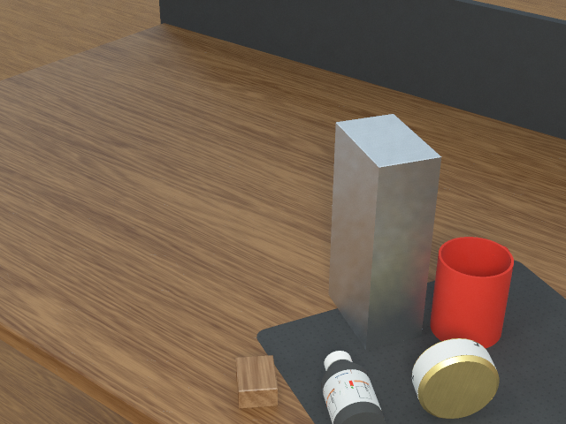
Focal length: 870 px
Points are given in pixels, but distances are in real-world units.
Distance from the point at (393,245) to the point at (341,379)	6 in
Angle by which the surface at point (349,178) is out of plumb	0 deg
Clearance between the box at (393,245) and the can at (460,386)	4 in
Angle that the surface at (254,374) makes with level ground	0 deg
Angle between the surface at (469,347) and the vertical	76 deg
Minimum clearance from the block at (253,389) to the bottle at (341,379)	2 in
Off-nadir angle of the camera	59 deg
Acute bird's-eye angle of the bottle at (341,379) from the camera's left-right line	80 deg
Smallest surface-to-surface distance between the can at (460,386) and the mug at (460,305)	3 in
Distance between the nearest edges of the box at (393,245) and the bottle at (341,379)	2 in
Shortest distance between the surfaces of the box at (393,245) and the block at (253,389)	4 in
